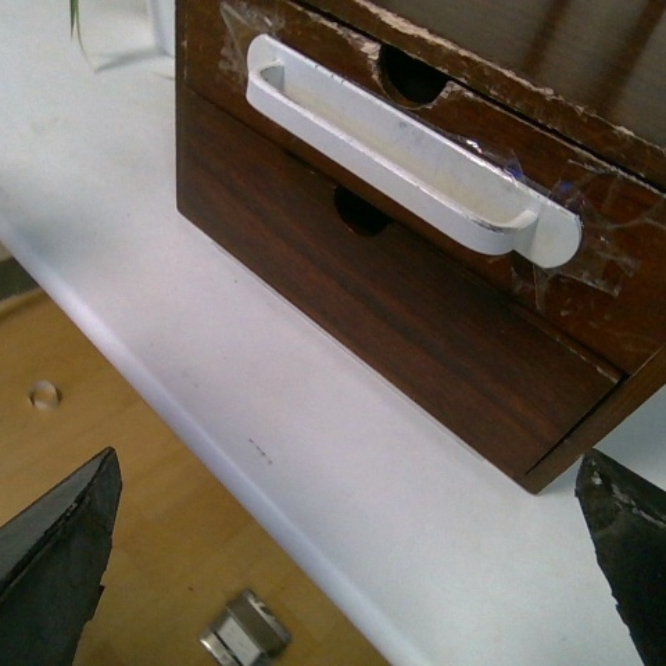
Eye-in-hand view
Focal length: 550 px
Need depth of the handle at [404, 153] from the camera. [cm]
27.1 cm.
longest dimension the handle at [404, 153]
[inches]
7.3 in.
